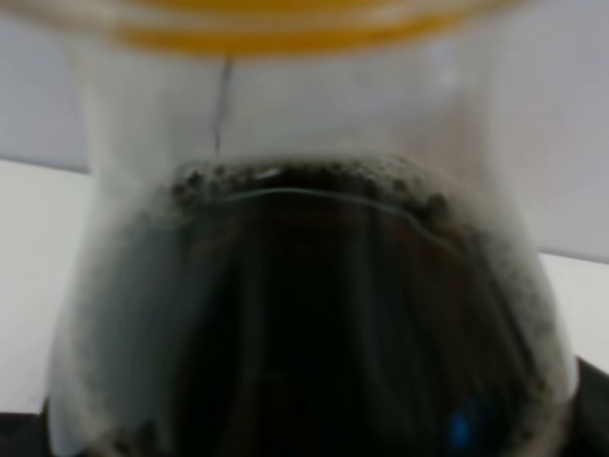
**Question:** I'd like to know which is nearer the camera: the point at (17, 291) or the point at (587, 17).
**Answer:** the point at (587, 17)

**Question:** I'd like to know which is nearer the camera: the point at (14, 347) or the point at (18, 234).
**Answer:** the point at (14, 347)

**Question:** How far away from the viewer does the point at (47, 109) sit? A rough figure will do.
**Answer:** 38 centimeters

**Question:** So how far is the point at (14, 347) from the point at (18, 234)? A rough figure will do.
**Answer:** 9 centimeters

